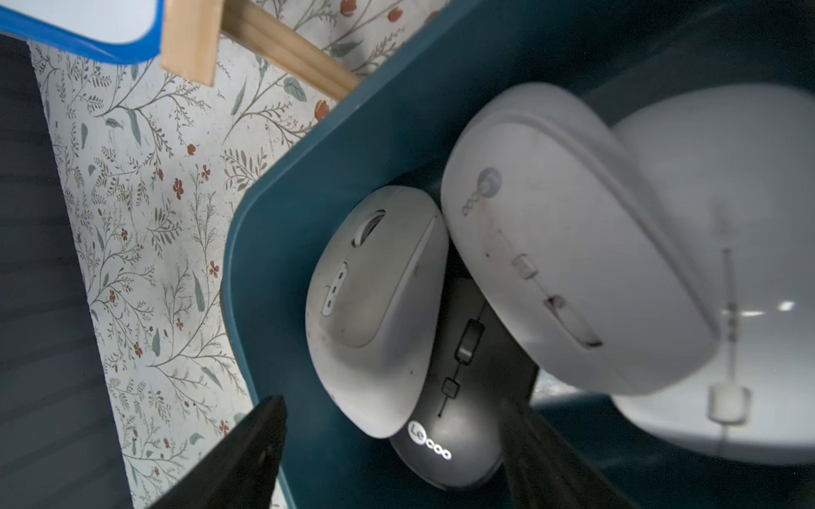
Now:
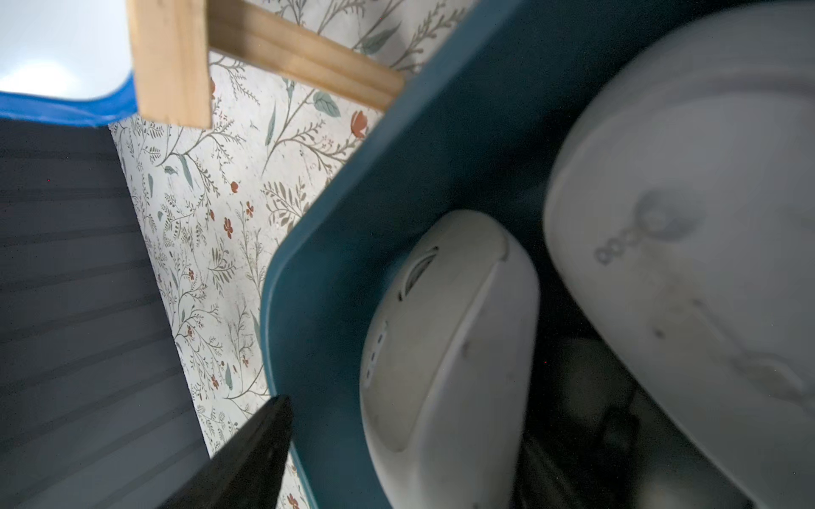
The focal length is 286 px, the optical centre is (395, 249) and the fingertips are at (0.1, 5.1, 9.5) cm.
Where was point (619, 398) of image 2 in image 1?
[475, 314]
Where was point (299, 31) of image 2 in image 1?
[282, 27]
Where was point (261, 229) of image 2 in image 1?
[216, 192]
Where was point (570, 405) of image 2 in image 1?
[449, 326]
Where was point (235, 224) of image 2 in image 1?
[187, 185]
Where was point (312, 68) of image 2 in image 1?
[291, 58]
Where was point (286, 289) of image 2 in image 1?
[248, 230]
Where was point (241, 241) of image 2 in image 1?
[192, 202]
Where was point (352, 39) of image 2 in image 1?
[323, 42]
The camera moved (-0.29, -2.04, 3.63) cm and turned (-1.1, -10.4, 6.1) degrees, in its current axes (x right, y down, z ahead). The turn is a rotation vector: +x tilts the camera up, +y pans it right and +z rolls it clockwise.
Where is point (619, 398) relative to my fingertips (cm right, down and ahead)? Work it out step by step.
Match in image 1: (475, 314)
Lens distortion: small
Without the rotation = (475, 314) rotated by (1.1, 10.4, -6.1) degrees = (541, 300)
Disparity in y = 300 - 398 = -98 px
Pixels from centre = 300 - 249 = 51 px
Depth = (focal length × move down - pixels from centre × move ahead) / disparity = (286 × (-2.04) - 51 × 3.63) / (-98) = (-583.44 - 185.13) / (-98) = -768.57 / (-98) = 7.8 cm
Right of the camera ≈ 6.2 cm
Down from the camera ≈ 3.8 cm
Offset = (right, down, depth) - fingertips = (6.2, 3.8, 7.8) - (0.1, 5.1, 9.5) = (6.1, -1.3, -1.7) cm
Would closing now pinch that exact spot? no
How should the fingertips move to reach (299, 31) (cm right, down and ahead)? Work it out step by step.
Match in image 1: (282, 27)
Lens distortion: small, but non-square pixels can throw off triangulation
Depth ≈ 8.6 cm
Right of the camera ≈ -2.9 cm
Down from the camera ≈ -6.1 cm
Offset = (right, down, depth) - fingertips = (-2.9, -6.1, 8.6) - (0.1, 5.1, 9.5) = (-3.0, -11.2, -0.9) cm
Would closing now pinch that exact spot? no
